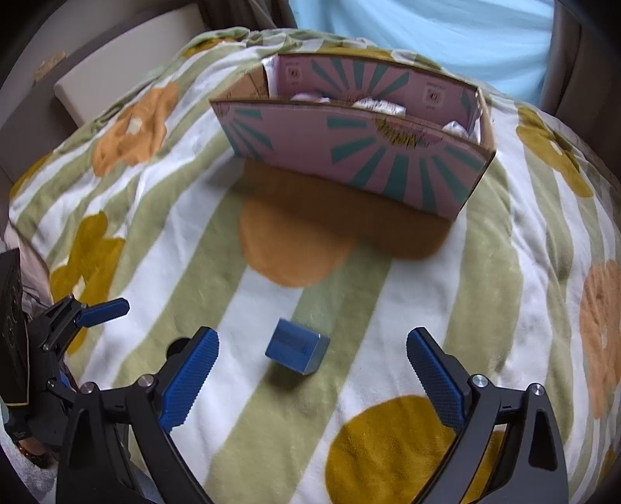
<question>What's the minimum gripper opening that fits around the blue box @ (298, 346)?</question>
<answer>My estimate is 4.6 centimetres.</answer>
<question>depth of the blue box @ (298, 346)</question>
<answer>Looks like 17.9 centimetres.</answer>
